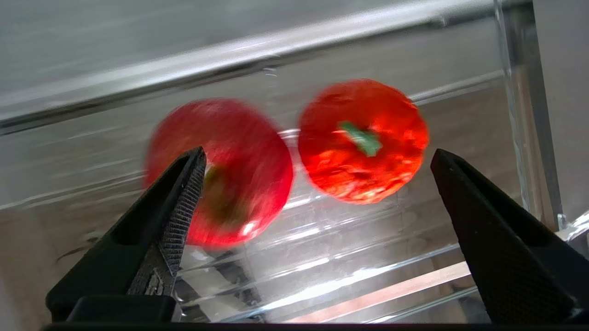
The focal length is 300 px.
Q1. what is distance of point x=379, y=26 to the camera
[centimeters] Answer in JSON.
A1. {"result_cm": 24.1}

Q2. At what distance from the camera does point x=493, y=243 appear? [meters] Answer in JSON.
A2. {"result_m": 0.081}

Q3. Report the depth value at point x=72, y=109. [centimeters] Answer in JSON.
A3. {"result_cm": 22.7}

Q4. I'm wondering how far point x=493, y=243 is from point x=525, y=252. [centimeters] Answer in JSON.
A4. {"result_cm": 1.1}

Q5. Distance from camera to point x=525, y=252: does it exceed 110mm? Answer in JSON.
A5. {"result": false}

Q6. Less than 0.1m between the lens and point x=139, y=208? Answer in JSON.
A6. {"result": true}

